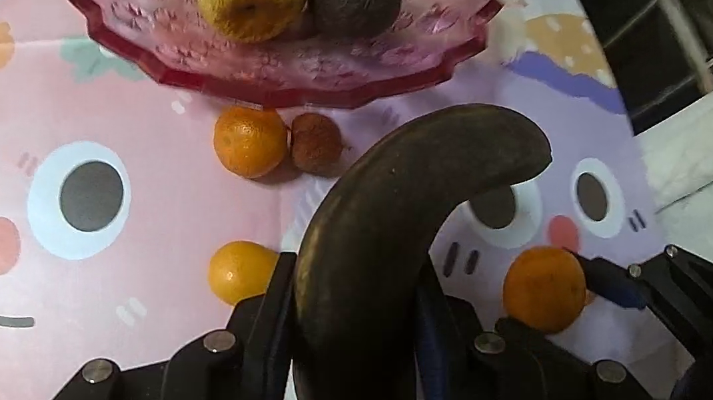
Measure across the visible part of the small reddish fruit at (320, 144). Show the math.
Actual size ≈ 2.9 cm
Edges: (290, 144), (344, 144)
Apparent size = 344 - 290 = 54 px
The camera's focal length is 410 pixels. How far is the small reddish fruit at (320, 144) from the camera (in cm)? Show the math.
Depth = focal length × actual size / apparent size = 410 × 2.9 / 54 = 22.0 cm
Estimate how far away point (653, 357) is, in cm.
24.3
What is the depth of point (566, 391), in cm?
6.5
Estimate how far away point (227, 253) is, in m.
0.181
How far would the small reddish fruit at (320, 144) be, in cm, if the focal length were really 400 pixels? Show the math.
Depth = focal length × actual size / apparent size = 400 × 2.9 / 54 = 21.5 cm
